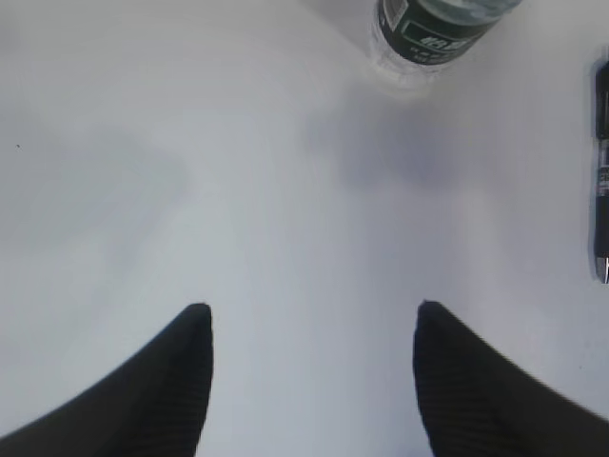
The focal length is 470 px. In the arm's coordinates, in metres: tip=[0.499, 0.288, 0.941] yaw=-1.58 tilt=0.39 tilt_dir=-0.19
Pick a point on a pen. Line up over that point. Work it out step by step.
Pen: pixel (601, 233)
Where the gripper would land: (290, 271)
Error right in the picture ≈ 0.185 m
Error up in the picture ≈ 0.023 m
Picture right, in the arm's axes = (cos(yaw), sin(yaw)) = (cos(-1.58), sin(-1.58)) = (-0.009, -1.000)
Picture up, in the arm's axes = (-sin(yaw), cos(yaw)) = (1.000, -0.009)
Move = error right × picture right + error up × picture up = 0.185 × (-0.009, -1.000) + 0.023 × (1.000, -0.009) = (0.021, -0.185) m
Goal = tip + move = (0.499, 0.288) + (0.021, -0.185) = (0.520, 0.103) m
Length of the move = √(0.021² + (-0.185)²) = 0.186 m
Lined up to begin with (within 0.02 m)? 0.186 ≥ 0.02, so no
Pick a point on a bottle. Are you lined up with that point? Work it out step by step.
Bottle: pixel (420, 35)
Where the gripper would land: (290, 271)
Error right in the picture ≈ 0.058 m
Error up in the picture ≈ 0.117 m
Picture right, in the arm's axes = (cos(yaw), sin(yaw)) = (cos(-1.58), sin(-1.58)) = (-0.009, -1.000)
Picture up, in the arm's axes = (-sin(yaw), cos(yaw)) = (1.000, -0.009)
Move = error right × picture right + error up × picture up = 0.058 × (-0.009, -1.000) + 0.117 × (1.000, -0.009) = (0.116, -0.059) m
Goal = tip + move = (0.499, 0.288) + (0.116, -0.059) = (0.615, 0.229) m
Length of the move = √(0.116² + (-0.059)²) = 0.130 m
Lined up (within 0.02 m)? 0.130 ≥ 0.02, so no
